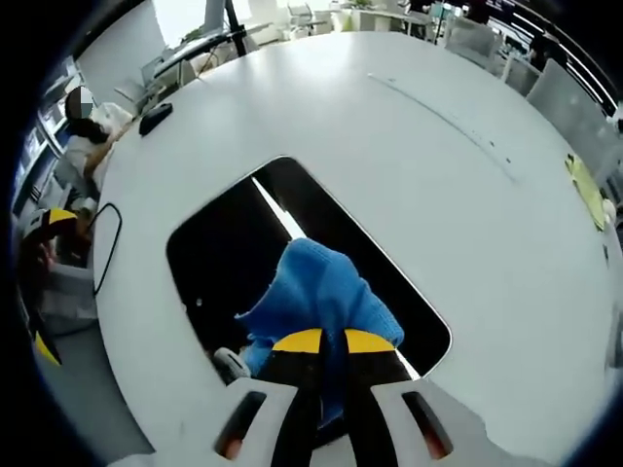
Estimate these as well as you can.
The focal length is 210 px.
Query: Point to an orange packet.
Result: Not visible.
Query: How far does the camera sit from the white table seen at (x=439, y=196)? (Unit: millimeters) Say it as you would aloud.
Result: One hundred sixty-eight millimetres.
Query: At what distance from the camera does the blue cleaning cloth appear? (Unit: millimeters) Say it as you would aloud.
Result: One hundred twelve millimetres.
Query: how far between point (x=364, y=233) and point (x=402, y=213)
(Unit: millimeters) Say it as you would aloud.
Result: Forty millimetres.
